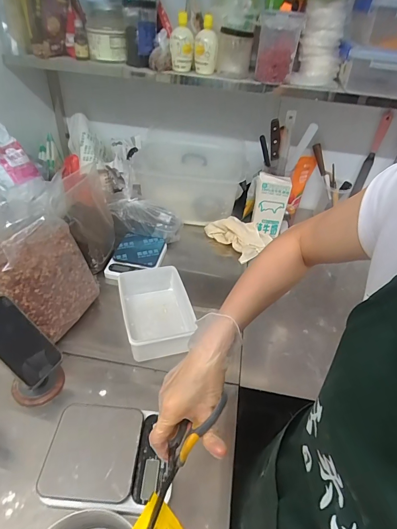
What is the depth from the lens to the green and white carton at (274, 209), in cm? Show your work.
Edges: (275, 175), (263, 233)
True size across the view ≈ 18.9 cm
Size in the image = √((275 - 263)² + (233 - 175)²) = 59 px
Focal length ≈ 320 px
Distance = focal length · true size / size in the image = 320 · 18.9 / 59 = 102.5 cm
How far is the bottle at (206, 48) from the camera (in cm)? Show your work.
Edges: (206, 13), (206, 75)
True size across the view ≈ 15.4 cm
Size in the image = 75 - 13 = 62 px
Distance = focal length · true size / size in the image = 320 · 15.4 / 62 = 79.5 cm
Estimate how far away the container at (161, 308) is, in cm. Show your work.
Edges: (149, 269), (167, 356)
True size across the view ≈ 20.8 cm
Size in the image = √((167 - 149)² + (356 - 269)²) = 89 px
Distance = focal length · true size / size in the image = 320 · 20.8 / 89 = 74.8 cm
